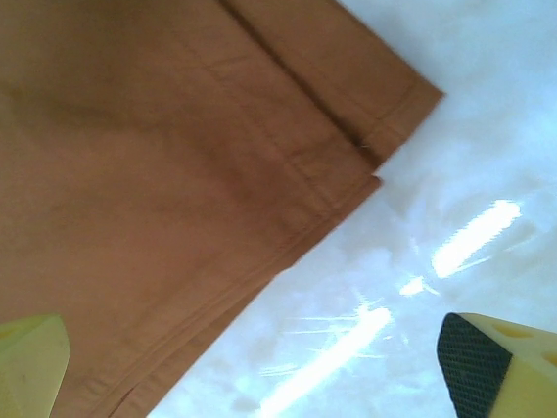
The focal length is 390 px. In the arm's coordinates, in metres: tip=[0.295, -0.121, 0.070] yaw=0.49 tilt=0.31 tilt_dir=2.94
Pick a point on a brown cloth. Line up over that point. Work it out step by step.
Brown cloth: pixel (167, 116)
Going straight down, the gripper lands at: (287, 250)
Error right in the image: about -0.048 m
Error up in the image: about 0.047 m
Image right, in the arm's axes = (cos(yaw), sin(yaw)) = (cos(0.49), sin(0.49)) = (0.882, 0.471)
Image up, in the arm's axes = (-sin(yaw), cos(yaw)) = (-0.471, 0.882)
Move = error right * image right + error up * image up = -0.048 * (0.882, 0.471) + 0.047 * (-0.471, 0.882) = (-0.064, 0.019) m
Goal = tip + move = (0.295, -0.121) + (-0.064, 0.019) = (0.231, -0.102) m
Length of the move = sqrt((-0.064)^2 + 0.019^2) = 0.067 m
Already lined up (within 0.02 m)? 0.067 >= 0.02, so no
